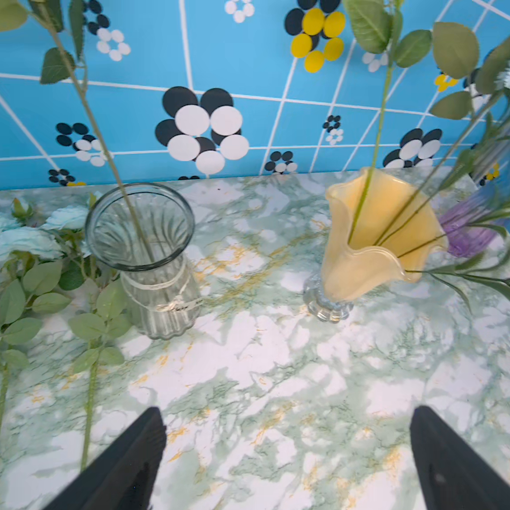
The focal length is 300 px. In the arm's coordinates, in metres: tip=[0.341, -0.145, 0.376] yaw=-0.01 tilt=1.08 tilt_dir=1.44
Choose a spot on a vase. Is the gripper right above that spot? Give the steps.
Vase: pixel (117, 232)
Where the gripper would land: (218, 459)
Gap right in the picture ~ -0.134 m
Gap up in the picture ~ 0.177 m
Picture right, in the arm's axes = (cos(yaw), sin(yaw)) = (cos(-0.01), sin(-0.01)) = (1.000, -0.010)
Picture up, in the arm's axes = (-sin(yaw), cos(yaw)) = (0.010, 1.000)
Move = gap right * picture right + gap up * picture up = -0.134 * (1.000, -0.010) + 0.177 * (0.010, 1.000) = (-0.132, 0.178) m
New position = tip + move = (0.341, -0.145) + (-0.132, 0.178) = (0.209, 0.033) m
Length of the move = sqrt((-0.132)**2 + 0.178**2) = 0.222 m
Lined up (within 0.02 m)? 0.222 >= 0.02, so no
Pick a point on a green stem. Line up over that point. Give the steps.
Green stem: pixel (3, 388)
Where the gripper would land: (218, 459)
Gap right in the picture ~ -0.268 m
Gap up in the picture ~ 0.066 m
Picture right, in the arm's axes = (cos(yaw), sin(yaw)) = (cos(-0.01), sin(-0.01)) = (1.000, -0.010)
Picture up, in the arm's axes = (-sin(yaw), cos(yaw)) = (0.010, 1.000)
Move = gap right * picture right + gap up * picture up = -0.268 * (1.000, -0.010) + 0.066 * (0.010, 1.000) = (-0.267, 0.069) m
New position = tip + move = (0.341, -0.145) + (-0.267, 0.069) = (0.074, -0.076) m
Length of the move = sqrt((-0.267)**2 + 0.069**2) = 0.276 m
Lined up to begin with (within 0.02 m)? 0.276 >= 0.02, so no
